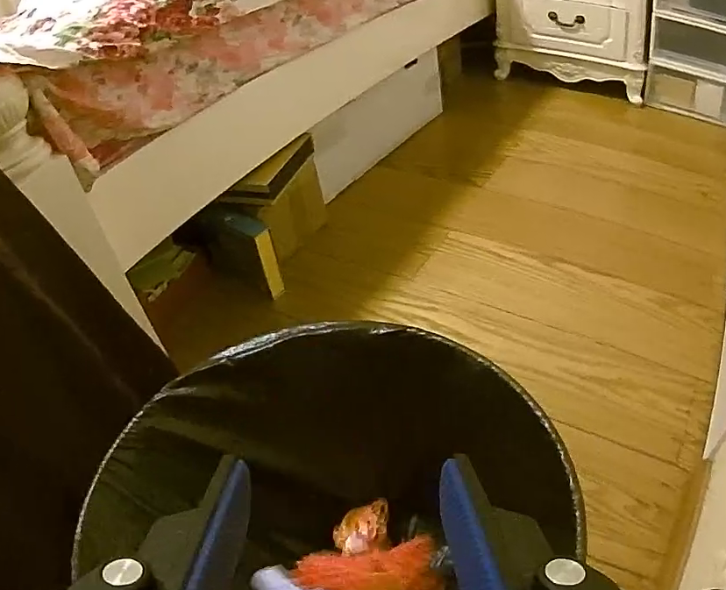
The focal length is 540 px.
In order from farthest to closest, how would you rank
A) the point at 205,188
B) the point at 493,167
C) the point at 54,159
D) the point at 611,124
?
the point at 611,124 → the point at 493,167 → the point at 205,188 → the point at 54,159

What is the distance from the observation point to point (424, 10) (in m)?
1.311

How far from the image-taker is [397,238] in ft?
3.798

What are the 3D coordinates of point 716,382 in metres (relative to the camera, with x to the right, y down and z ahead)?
(0.600, 0.136, 0.764)

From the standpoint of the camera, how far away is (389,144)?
1414 mm

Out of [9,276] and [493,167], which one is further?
[493,167]

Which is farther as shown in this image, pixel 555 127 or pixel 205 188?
pixel 555 127

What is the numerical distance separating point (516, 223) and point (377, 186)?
1.192 ft

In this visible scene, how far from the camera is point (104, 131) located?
2.204ft

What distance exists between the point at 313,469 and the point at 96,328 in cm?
24.0

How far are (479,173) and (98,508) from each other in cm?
122.5

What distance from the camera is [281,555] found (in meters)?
0.322

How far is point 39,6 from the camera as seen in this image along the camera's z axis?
82.5 cm

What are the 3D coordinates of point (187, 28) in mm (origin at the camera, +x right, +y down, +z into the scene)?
(-261, -409, 718)

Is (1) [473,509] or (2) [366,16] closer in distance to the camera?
(1) [473,509]

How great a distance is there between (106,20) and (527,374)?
2.753 feet

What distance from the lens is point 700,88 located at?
1.405 meters

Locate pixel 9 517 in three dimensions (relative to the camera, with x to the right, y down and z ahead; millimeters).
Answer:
(-174, 106, 207)

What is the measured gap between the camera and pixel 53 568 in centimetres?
22.8

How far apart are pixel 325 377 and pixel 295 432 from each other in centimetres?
4.5

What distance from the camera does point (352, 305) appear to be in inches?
40.23

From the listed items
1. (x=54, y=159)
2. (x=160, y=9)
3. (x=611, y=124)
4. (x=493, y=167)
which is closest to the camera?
(x=54, y=159)

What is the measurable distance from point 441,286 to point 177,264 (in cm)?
52.1
